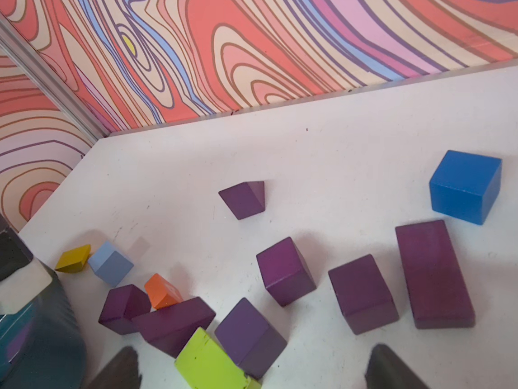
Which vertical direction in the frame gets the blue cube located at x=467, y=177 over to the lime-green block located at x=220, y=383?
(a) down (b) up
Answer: a
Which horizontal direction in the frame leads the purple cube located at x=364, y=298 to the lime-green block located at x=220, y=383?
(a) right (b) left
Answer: b
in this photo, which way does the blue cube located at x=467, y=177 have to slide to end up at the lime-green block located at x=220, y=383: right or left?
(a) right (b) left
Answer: b
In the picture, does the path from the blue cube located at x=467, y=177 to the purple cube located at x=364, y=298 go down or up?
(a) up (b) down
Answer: b
